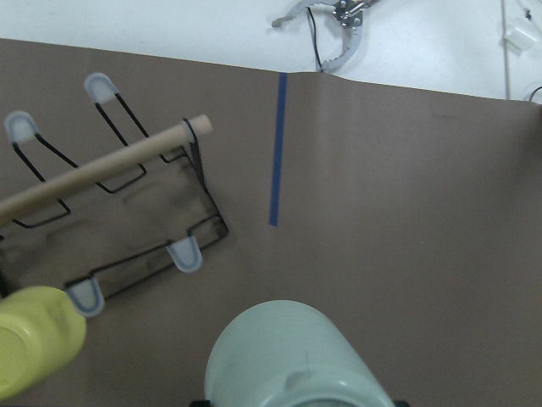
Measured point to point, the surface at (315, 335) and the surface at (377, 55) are 473 millimeters apart.
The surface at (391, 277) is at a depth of 485 millimeters.
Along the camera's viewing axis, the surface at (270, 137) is 477 millimeters out.
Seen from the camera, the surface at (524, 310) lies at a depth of 508 millimeters.
